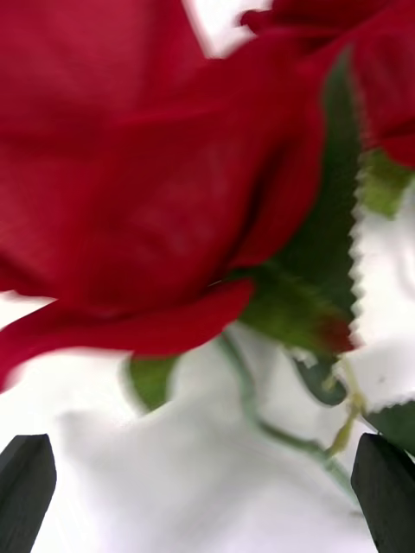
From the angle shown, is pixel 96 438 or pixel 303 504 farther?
pixel 303 504

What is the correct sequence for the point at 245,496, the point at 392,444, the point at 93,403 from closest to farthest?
the point at 392,444
the point at 93,403
the point at 245,496

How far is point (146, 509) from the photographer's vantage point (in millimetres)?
130

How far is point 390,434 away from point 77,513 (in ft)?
0.371

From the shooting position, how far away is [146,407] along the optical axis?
0.123m

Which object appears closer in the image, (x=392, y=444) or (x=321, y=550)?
(x=392, y=444)

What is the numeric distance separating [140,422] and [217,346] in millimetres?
40

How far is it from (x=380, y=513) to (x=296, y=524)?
0.077 m

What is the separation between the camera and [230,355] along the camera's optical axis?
0.126m

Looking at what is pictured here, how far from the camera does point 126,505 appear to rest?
12.8 centimetres

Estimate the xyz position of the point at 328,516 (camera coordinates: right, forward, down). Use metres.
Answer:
(0.055, 0.150, 0.108)

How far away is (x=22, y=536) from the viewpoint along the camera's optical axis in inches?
3.19

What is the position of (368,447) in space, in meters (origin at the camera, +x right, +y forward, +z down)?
(0.046, 0.094, 0.048)

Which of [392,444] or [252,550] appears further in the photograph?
[252,550]

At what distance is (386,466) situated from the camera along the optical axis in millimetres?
85

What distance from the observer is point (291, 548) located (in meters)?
0.149

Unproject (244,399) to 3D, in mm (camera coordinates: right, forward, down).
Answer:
(15, 131, 48)

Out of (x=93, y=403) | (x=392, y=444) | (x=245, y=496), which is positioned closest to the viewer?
(x=392, y=444)

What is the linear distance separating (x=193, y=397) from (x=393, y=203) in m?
0.106

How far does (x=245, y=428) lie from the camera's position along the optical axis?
133 millimetres

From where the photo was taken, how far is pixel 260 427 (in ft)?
0.442

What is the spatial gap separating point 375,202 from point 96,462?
141 mm

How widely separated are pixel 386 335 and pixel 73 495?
0.449 feet
